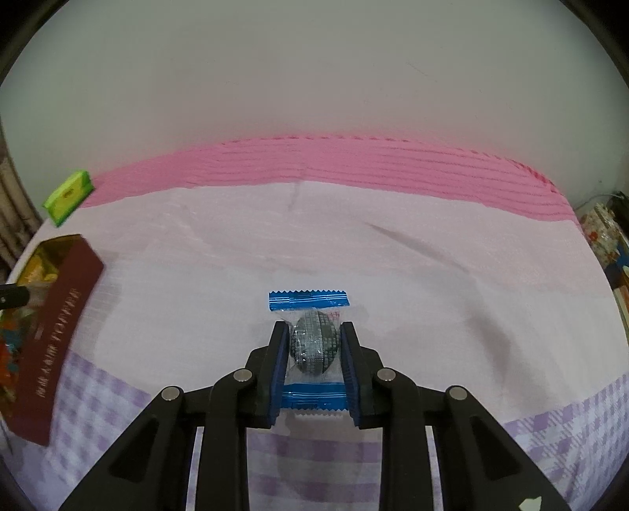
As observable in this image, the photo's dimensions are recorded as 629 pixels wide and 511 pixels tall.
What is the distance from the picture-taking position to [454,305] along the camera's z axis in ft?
0.52

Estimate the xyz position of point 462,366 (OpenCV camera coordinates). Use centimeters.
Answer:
(10.0, 6.6, 12.9)

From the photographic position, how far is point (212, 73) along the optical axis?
10.86 inches

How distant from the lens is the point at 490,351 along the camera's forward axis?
13.0 centimetres

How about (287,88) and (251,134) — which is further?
(251,134)

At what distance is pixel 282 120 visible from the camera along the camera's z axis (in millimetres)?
341

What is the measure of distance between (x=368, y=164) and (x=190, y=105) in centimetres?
32.6

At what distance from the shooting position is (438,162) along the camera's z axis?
0.30m

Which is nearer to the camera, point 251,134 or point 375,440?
point 375,440

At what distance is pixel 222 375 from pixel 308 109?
0.37 m

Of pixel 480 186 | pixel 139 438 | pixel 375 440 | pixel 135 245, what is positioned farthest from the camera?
pixel 480 186

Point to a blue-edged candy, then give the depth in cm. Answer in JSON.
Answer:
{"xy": [312, 341], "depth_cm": 10.6}

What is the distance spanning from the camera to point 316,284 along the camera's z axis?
178 millimetres

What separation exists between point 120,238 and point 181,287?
0.15 metres

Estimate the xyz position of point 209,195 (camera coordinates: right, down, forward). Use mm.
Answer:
(-124, -87, 269)

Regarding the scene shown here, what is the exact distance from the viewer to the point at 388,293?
170 mm

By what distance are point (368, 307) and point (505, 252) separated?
0.544 feet

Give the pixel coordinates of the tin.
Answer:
(55, 251)

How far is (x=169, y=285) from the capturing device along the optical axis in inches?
7.25
